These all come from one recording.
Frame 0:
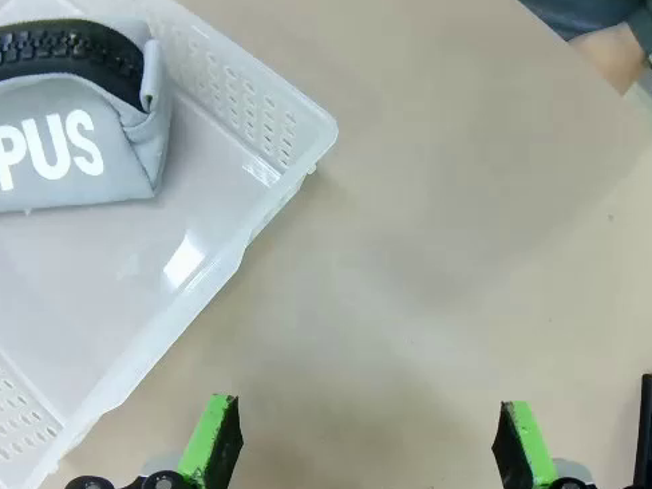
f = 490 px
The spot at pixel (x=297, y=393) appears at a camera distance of 0.234 metres.
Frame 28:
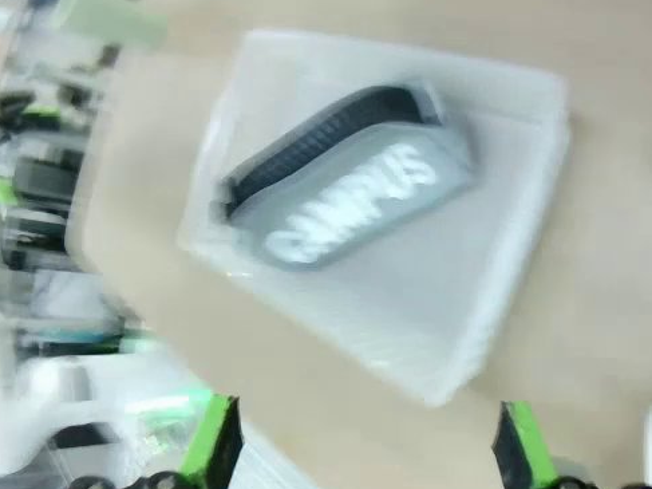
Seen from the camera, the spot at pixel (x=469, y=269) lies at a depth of 0.329 metres.
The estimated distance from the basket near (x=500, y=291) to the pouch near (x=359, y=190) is 0.108 metres.
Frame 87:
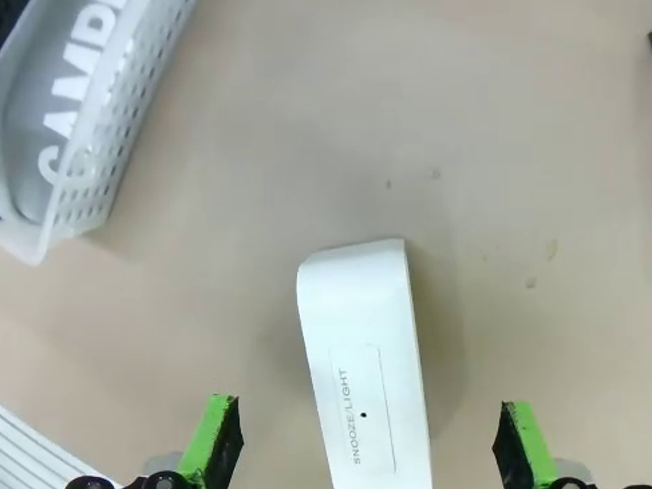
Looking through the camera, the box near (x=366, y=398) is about 0.193 metres away.
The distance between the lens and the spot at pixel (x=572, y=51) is 0.221 metres.
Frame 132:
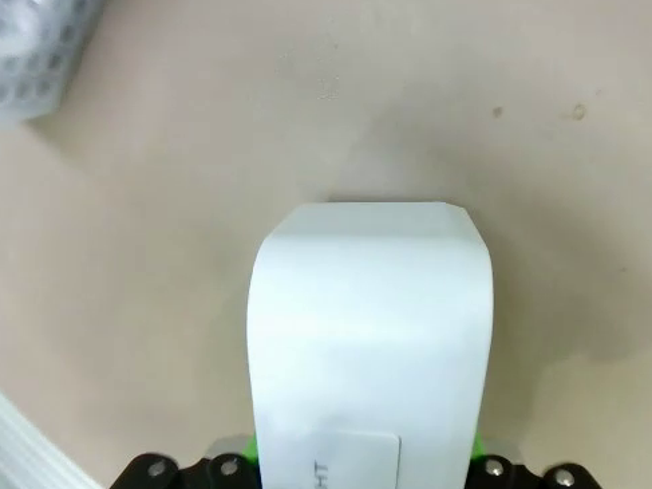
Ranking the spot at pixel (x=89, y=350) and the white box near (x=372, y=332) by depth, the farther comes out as the spot at pixel (x=89, y=350).
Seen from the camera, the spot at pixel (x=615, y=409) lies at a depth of 0.141 metres.
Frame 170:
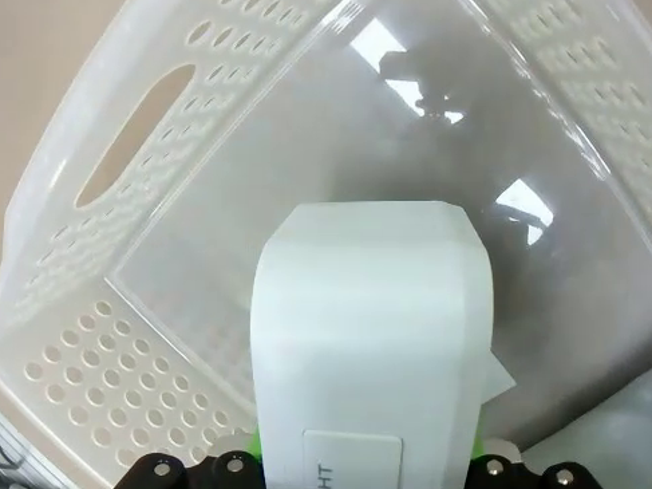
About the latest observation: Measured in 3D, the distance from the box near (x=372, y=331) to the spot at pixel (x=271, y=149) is 0.111 metres.
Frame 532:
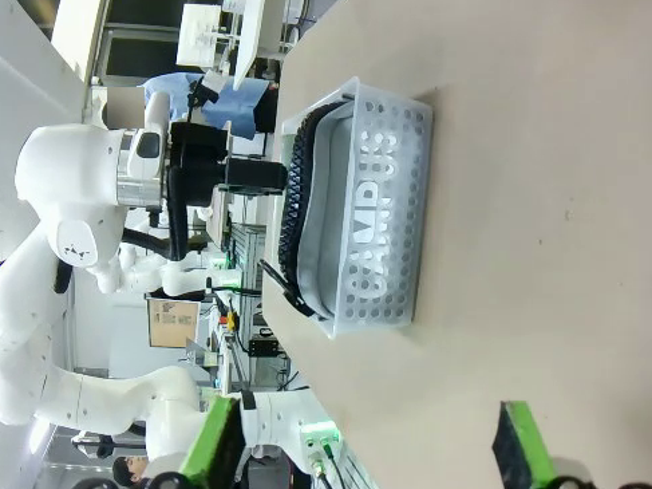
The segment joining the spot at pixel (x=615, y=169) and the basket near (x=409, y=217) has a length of 0.205 metres.
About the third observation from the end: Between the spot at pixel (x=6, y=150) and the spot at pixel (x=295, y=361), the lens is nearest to the spot at pixel (x=295, y=361).
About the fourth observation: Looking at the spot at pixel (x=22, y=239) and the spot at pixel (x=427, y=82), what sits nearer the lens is the spot at pixel (x=427, y=82).
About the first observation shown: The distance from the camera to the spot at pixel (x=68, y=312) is 0.226 metres.
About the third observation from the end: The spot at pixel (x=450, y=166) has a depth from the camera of 0.139 metres.
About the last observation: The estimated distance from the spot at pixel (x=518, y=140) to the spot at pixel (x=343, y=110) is 0.161 metres.
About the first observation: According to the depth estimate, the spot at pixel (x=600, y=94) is 0.278 metres from the camera.
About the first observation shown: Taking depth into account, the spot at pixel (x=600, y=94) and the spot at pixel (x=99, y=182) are 0.304 metres apart.
